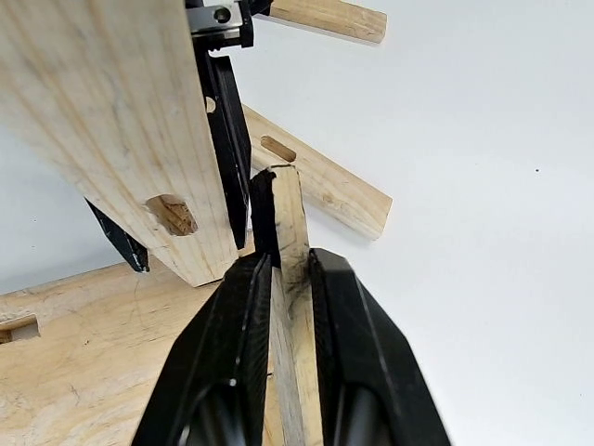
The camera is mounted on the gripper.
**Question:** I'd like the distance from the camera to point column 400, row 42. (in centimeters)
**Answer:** 28.5

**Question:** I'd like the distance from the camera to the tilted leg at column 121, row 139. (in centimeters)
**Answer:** 6.4

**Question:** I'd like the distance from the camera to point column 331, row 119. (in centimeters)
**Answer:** 26.2

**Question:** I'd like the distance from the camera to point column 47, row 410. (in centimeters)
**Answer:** 19.2

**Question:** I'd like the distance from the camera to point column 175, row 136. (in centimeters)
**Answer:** 6.8

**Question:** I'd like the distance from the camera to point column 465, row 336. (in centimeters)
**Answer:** 25.8

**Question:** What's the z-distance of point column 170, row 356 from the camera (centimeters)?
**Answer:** 6.2

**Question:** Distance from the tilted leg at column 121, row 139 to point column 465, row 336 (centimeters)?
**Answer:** 29.7

